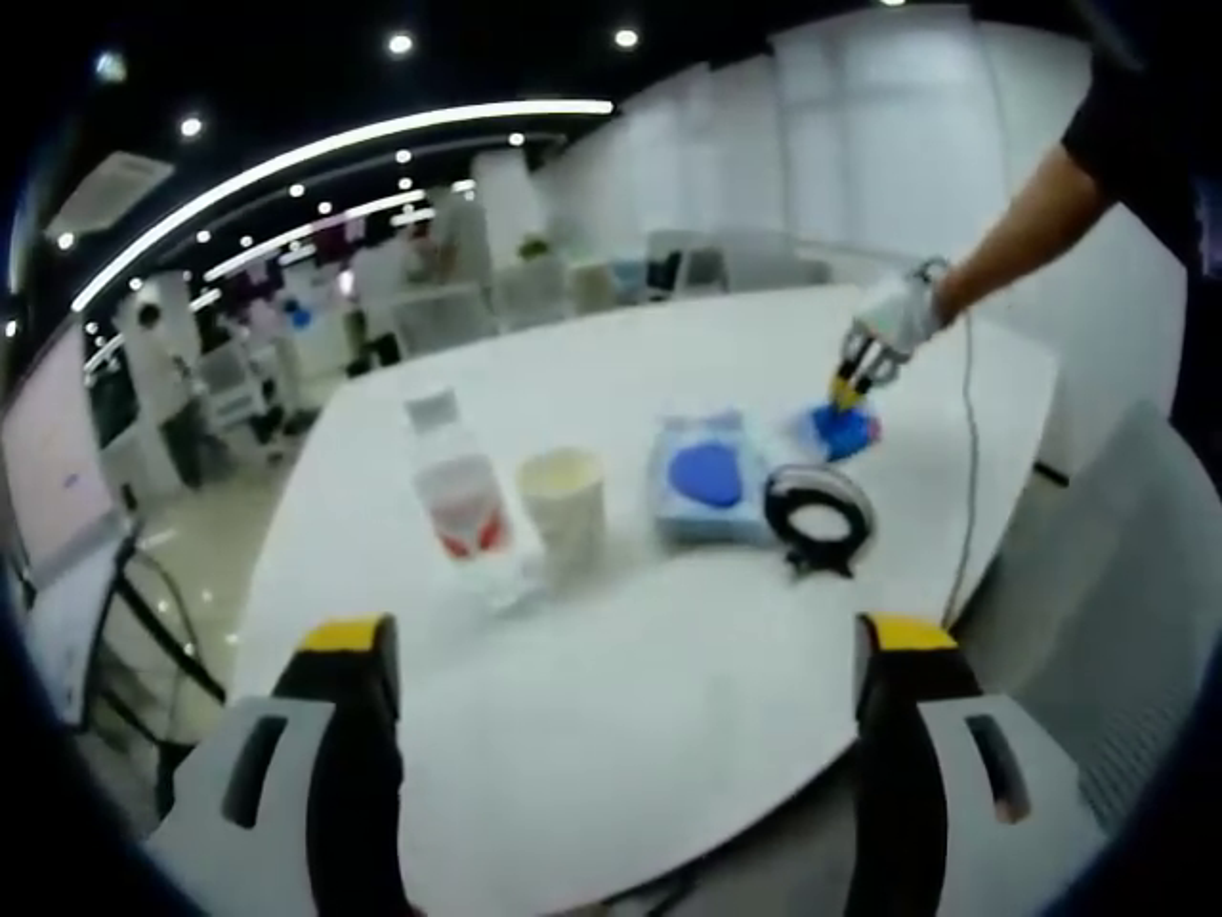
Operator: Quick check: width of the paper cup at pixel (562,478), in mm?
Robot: roughly 55 mm
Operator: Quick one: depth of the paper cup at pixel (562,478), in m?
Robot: roughly 0.32 m
